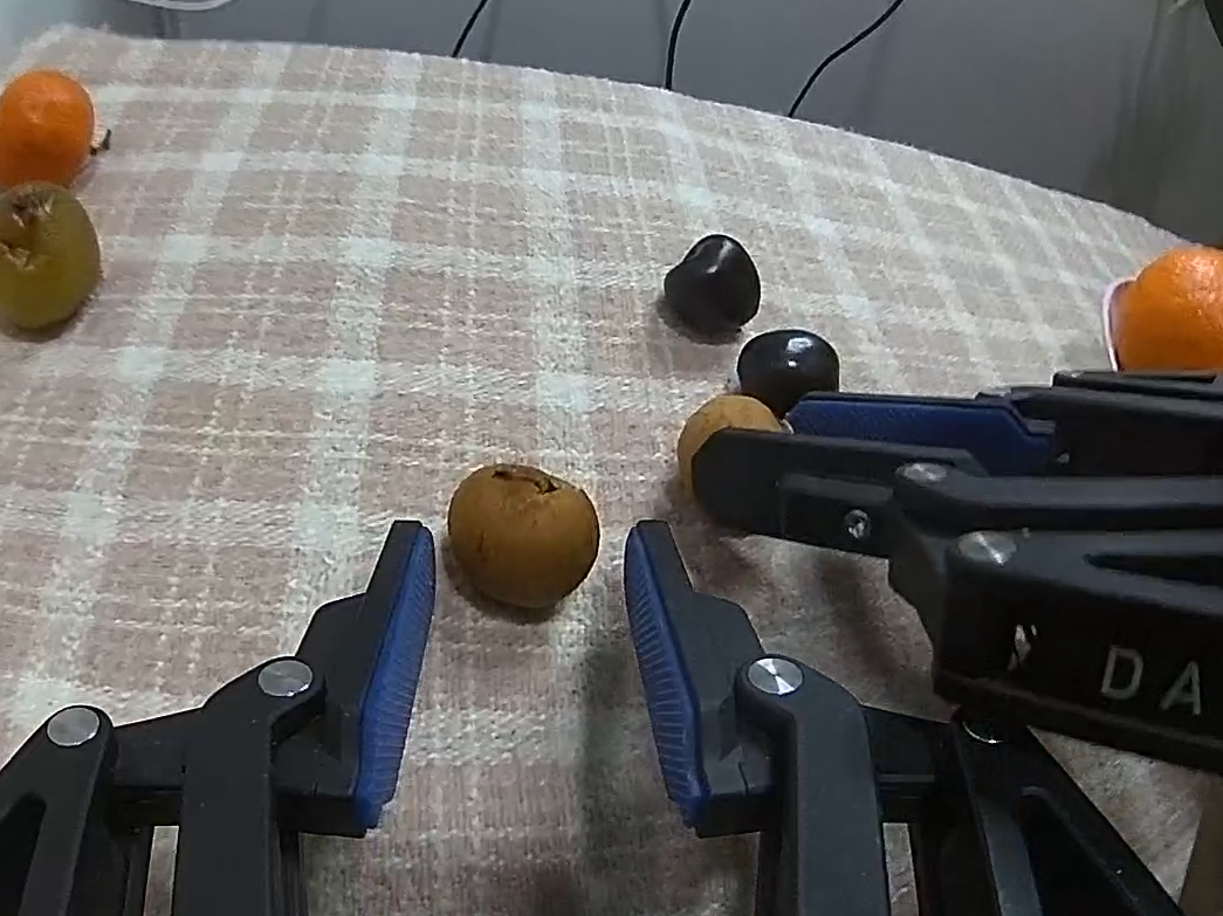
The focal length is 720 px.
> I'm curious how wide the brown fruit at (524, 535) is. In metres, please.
approximately 0.027 metres
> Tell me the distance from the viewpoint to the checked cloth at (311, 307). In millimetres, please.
approximately 166 millimetres
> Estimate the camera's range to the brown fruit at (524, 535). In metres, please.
approximately 0.118 metres
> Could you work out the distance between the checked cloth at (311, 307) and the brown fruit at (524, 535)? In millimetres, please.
approximately 82 millimetres
